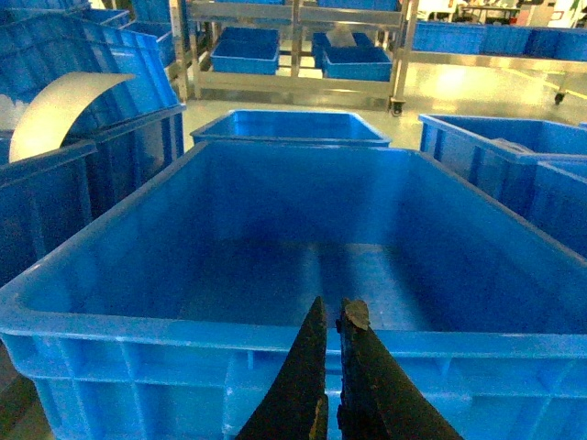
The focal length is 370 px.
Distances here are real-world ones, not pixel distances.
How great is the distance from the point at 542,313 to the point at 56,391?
29.3cm

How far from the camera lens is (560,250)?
0.806 feet

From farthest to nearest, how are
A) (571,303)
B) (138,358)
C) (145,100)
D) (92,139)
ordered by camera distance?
(145,100) → (92,139) → (571,303) → (138,358)

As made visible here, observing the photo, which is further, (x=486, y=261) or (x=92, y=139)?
(x=92, y=139)

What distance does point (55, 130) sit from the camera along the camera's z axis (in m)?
0.450

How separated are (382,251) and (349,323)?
49.0 centimetres

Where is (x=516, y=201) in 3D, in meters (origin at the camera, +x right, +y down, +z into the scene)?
(0.320, -0.042, 0.548)

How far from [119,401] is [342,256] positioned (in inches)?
16.26

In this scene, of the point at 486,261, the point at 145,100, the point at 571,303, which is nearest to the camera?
the point at 571,303

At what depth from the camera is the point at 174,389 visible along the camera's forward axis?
0.168 meters

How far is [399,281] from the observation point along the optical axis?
49.5 cm

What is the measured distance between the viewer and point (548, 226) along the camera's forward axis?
1.602 feet

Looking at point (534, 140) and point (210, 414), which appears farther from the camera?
point (534, 140)

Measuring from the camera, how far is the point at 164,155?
841 millimetres

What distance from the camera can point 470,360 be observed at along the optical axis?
159 mm

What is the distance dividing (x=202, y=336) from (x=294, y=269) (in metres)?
0.376

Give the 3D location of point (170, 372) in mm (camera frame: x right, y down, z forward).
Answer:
(-57, 62, 160)

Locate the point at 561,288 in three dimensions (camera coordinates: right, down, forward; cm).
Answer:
(16.8, 3.8, 23.8)

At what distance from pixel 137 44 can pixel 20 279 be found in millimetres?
718

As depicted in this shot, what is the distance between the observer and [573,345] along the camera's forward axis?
0.155 m

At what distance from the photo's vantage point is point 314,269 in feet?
1.713

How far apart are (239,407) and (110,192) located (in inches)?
20.20

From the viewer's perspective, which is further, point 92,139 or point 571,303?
point 92,139
